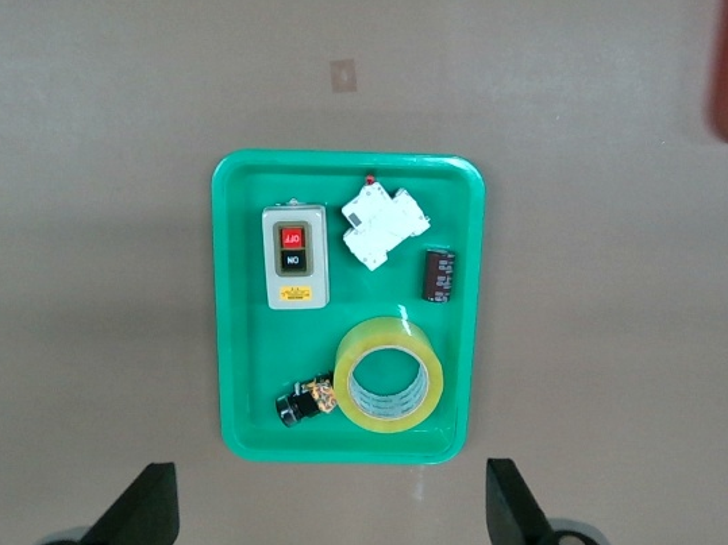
what is distance of the spot at pixel (305, 77) to the camera
[A] 10.9 centimetres
[B] 50.4 centimetres
[C] 30.3 centimetres
[D] 18.2 centimetres
[B]
Give me the depth of the spot at pixel (474, 50).
[A] 20.5 centimetres
[B] 32.0 centimetres
[C] 49.8 centimetres
[C]
What's the range from the camera to the spot at pixel (334, 255)?
[A] 54.5 centimetres
[B] 28.5 centimetres
[C] 104.5 centimetres
[A]
